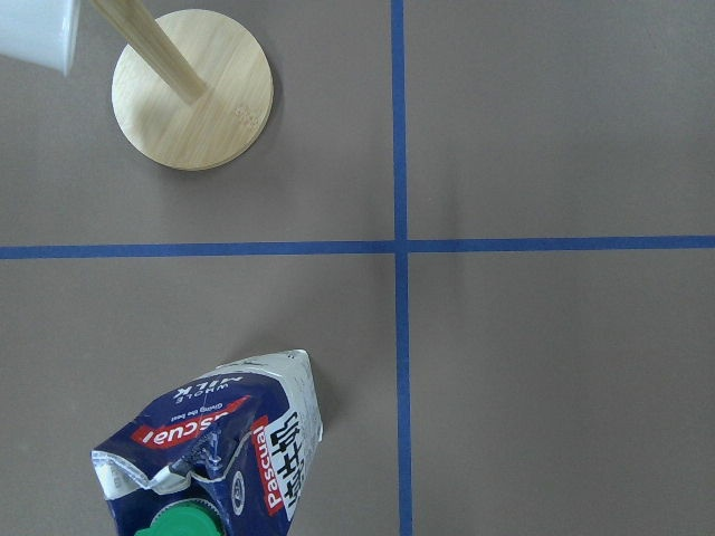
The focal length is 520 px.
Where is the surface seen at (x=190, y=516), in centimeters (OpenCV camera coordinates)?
(-6.9, 10.2, 21.3)

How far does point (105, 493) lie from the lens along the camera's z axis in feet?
0.685

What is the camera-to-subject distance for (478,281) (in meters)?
0.407

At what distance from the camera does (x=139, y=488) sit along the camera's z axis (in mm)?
213

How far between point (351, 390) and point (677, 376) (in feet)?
0.829

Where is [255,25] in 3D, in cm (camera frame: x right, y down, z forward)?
(-8.3, -19.9, 42.0)

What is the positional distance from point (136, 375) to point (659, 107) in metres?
0.464

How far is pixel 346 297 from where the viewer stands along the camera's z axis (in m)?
0.409

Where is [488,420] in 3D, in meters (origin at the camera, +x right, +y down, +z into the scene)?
(0.102, 0.117, 0.403)

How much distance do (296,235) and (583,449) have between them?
27.9 cm

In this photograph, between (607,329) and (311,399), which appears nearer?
(311,399)

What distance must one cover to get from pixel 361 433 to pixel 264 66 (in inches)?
11.71

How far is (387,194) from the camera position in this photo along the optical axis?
41.1 centimetres

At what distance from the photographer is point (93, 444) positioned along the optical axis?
1.344 ft

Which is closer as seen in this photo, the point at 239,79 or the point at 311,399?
the point at 311,399

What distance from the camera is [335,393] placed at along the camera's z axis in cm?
40.7

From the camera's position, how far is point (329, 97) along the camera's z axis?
41.5 cm

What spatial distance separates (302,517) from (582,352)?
0.831 feet

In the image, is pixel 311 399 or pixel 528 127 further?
pixel 528 127

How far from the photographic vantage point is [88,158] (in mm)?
419

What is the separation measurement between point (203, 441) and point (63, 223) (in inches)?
11.32
